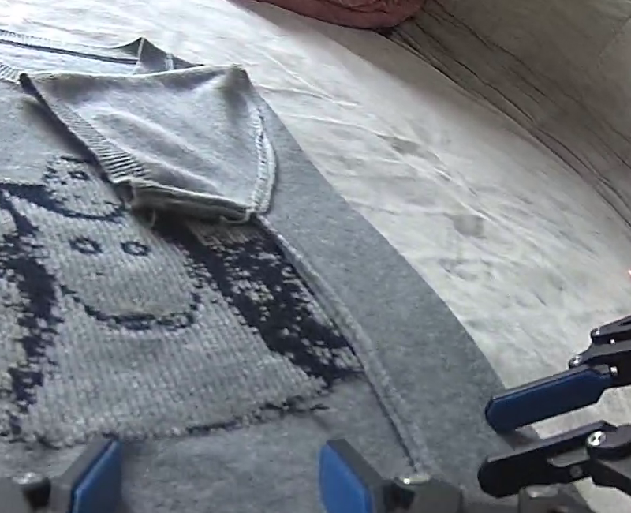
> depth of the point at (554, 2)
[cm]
~97.0 centimeters
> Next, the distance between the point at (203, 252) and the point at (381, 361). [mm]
~91 millimeters
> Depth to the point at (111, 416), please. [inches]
~6.6 inches
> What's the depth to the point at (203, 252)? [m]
~0.259 meters
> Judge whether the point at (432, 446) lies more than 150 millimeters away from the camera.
Yes
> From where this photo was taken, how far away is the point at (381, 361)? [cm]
~25.1 centimeters
